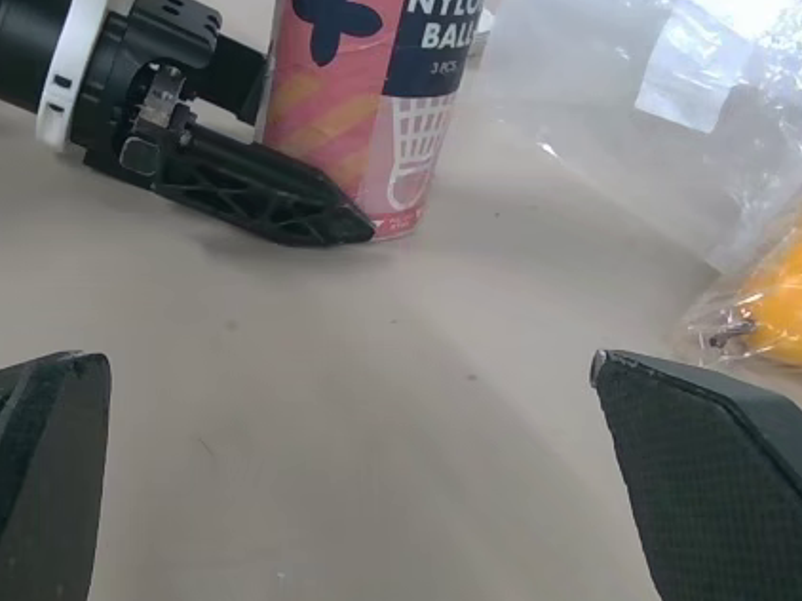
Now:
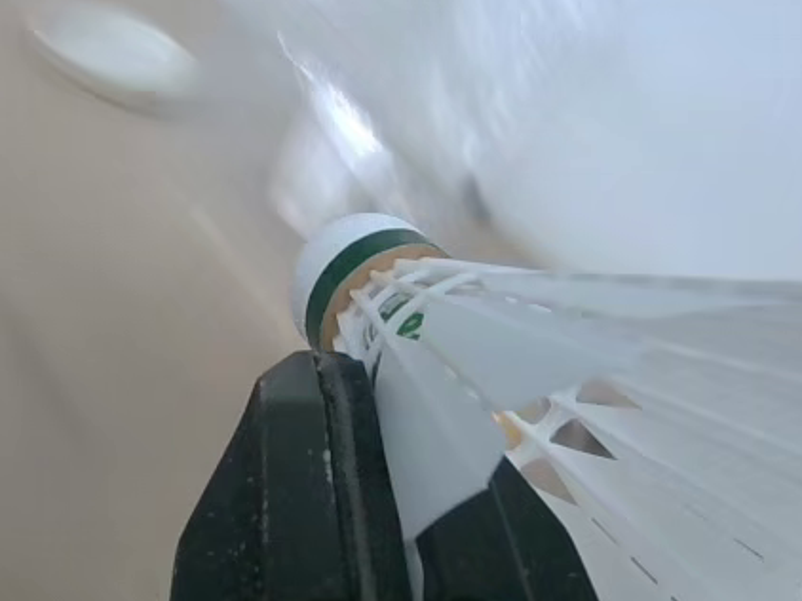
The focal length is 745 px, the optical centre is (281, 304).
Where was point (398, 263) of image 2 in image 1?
moved
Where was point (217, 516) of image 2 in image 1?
on the gripper
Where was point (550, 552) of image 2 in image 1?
on the gripper
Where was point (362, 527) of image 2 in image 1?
on the gripper
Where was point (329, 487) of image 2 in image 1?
on the gripper
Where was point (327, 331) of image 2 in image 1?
moved
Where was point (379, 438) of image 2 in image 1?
on the gripper
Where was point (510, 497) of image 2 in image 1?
on the gripper
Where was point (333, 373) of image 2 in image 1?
on the gripper
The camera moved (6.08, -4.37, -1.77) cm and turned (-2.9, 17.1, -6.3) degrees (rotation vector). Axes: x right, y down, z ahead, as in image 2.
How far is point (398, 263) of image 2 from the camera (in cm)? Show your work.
Same point in image 1: it moved, so can't triangulate
Depth by eye ~ 10.5 cm
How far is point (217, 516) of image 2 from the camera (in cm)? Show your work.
Same point in image 1: it moves with the camera, so can't triangulate
Depth by eye ~ 6.4 cm
